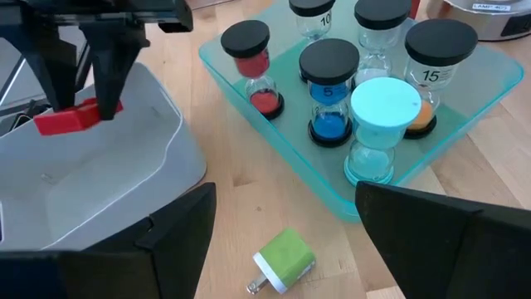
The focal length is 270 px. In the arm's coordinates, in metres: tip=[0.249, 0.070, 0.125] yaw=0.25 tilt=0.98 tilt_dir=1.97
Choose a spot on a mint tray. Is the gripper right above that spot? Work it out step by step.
Mint tray: pixel (489, 74)
Spot straight below the gripper: (312, 258)
Gap right in the picture ≈ 0.166 m
Gap up in the picture ≈ 0.136 m
Picture right, in the arm's axes = (cos(yaw), sin(yaw)) = (cos(0.25), sin(0.25)) = (0.969, 0.247)
Picture up, in the arm's axes = (-sin(yaw), cos(yaw)) = (-0.247, 0.969)
Move = gap right × picture right + gap up × picture up = 0.166 × (0.969, 0.247) + 0.136 × (-0.247, 0.969) = (0.127, 0.173) m
New position = tip + move = (0.249, 0.070) + (0.127, 0.173) = (0.376, 0.243) m
Length of the move = √(0.127² + 0.173²) = 0.215 m
Lined up (within 0.02 m)? 0.215 ≥ 0.02, so no
